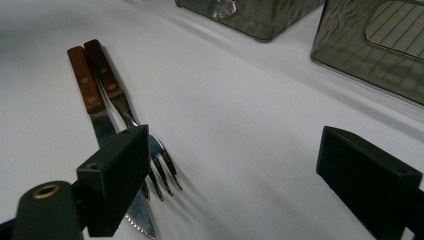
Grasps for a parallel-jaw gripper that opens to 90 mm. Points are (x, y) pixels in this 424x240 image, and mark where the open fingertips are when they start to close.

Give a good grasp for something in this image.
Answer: [[69, 97], [128, 73]]

